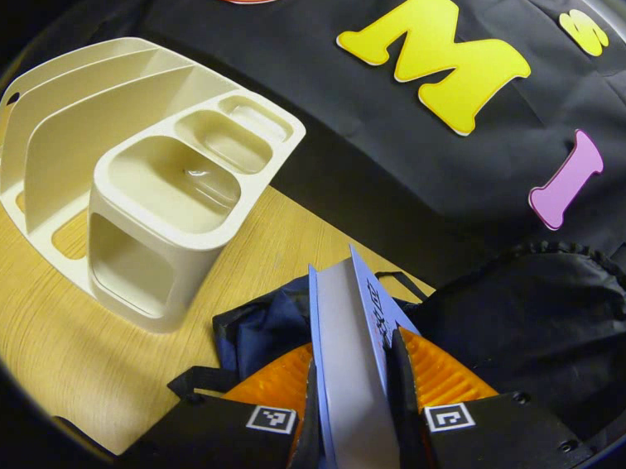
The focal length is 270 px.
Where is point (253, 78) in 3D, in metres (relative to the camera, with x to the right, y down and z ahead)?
(-0.137, -0.350, 0.431)

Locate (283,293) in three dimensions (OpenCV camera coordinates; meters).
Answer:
(-0.034, 0.073, 0.284)

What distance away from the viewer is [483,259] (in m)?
0.604

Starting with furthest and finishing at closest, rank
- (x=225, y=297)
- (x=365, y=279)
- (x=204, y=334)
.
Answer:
(x=225, y=297)
(x=204, y=334)
(x=365, y=279)

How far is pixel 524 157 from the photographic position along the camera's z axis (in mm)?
445

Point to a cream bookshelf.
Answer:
(142, 171)

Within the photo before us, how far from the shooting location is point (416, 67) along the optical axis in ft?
1.313

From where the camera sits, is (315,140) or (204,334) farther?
(315,140)

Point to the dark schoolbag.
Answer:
(531, 313)

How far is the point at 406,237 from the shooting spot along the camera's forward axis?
612 mm

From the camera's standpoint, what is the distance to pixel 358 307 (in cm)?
13.1

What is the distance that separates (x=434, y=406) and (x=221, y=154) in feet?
0.928

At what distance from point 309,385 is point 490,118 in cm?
61.9

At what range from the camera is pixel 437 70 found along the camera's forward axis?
1.294 feet

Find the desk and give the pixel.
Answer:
[50,327]

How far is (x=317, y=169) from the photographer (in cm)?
53.4

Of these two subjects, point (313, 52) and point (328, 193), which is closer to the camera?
point (313, 52)

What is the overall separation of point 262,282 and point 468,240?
50.9 cm

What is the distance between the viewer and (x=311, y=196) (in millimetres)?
578

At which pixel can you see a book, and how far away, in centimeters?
(348, 344), 11.6 centimeters

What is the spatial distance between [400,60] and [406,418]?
0.594 m
